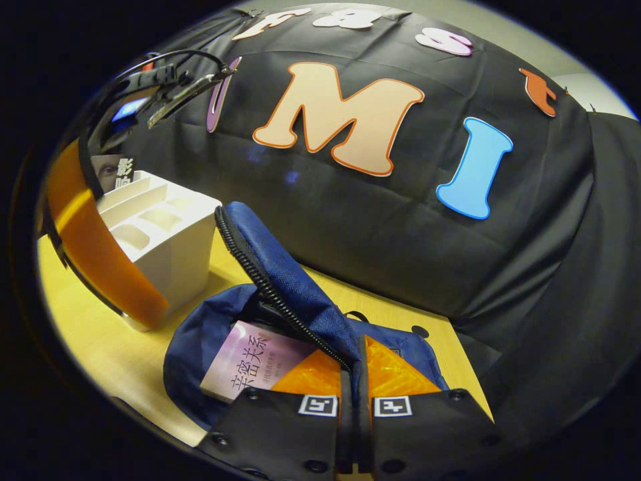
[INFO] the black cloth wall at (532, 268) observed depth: 39.6 centimeters
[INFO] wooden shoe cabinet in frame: no
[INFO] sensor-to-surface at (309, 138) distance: 47.1 centimeters
